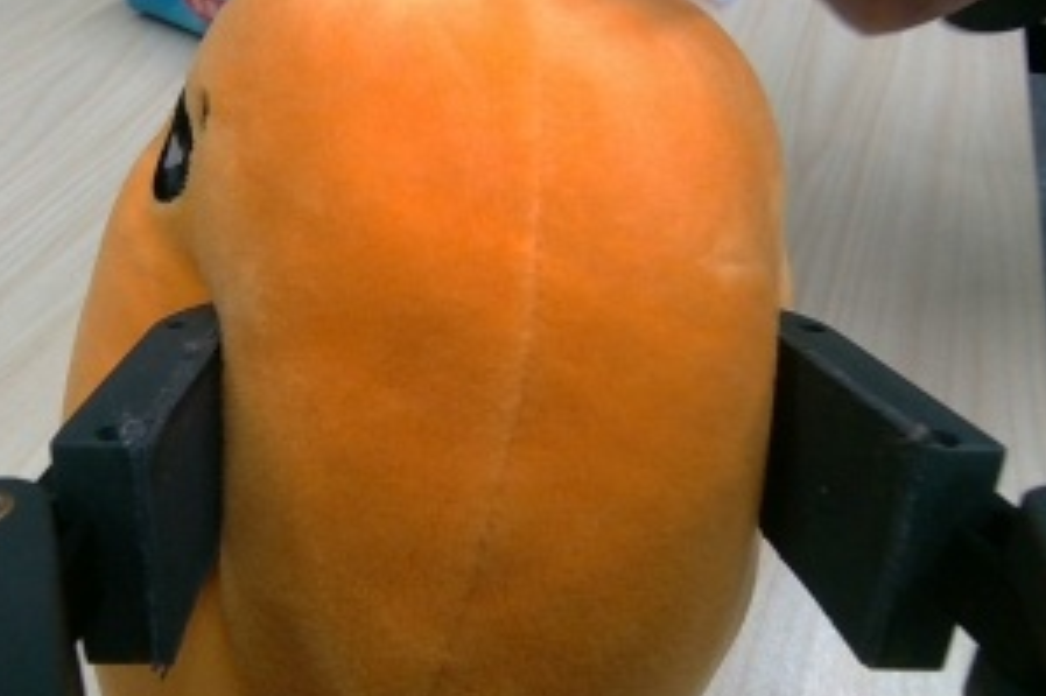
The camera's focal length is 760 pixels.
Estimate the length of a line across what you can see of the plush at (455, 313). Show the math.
Actual span: about 8.4 cm
Opposite edges: (86, 311), (775, 316)
Span in pixels = sqrt((775 - 86)^2 + (316 - 311)^2) = 689 px
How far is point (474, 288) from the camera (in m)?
0.071
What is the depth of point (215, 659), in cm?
8.1
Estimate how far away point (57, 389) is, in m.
0.212
